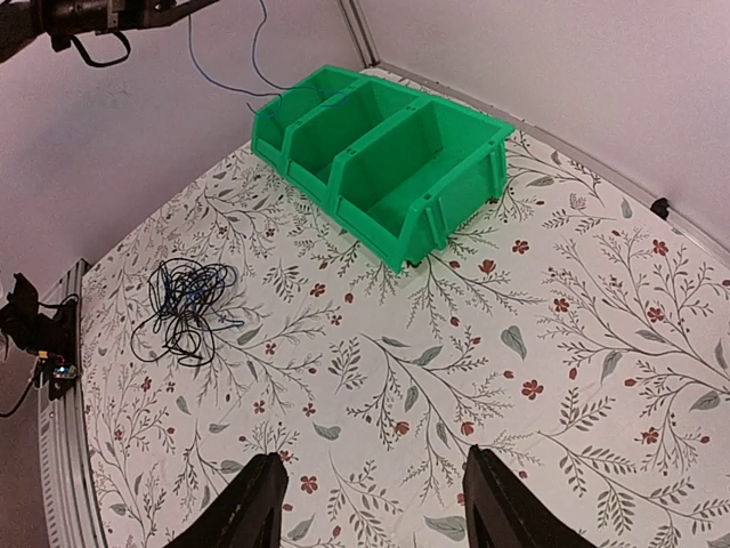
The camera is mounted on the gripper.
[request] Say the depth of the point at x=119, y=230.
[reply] 68 centimeters
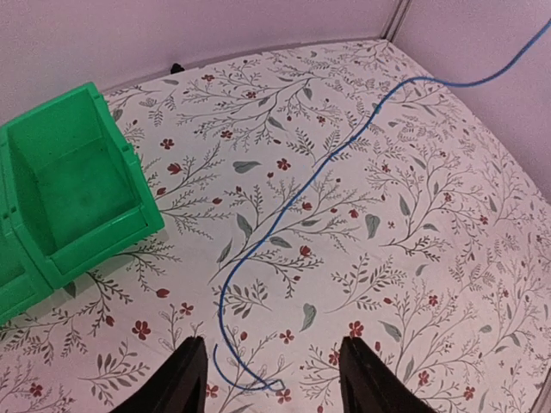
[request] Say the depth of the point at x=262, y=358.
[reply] 23 centimeters
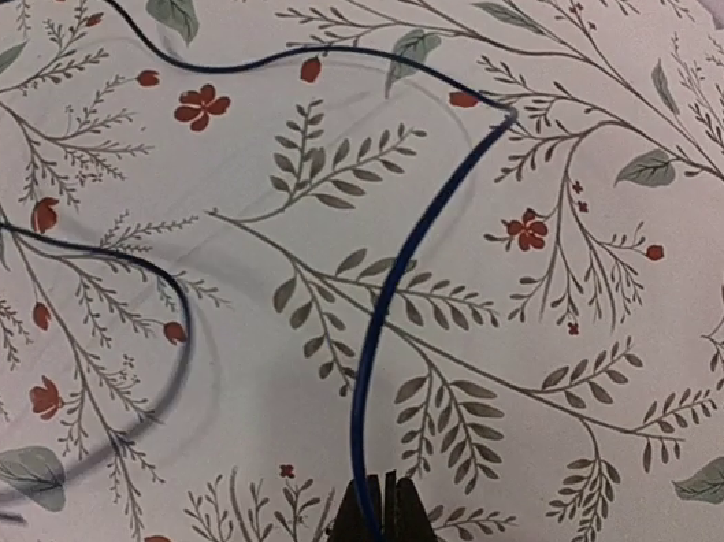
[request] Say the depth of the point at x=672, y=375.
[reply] 13 centimeters
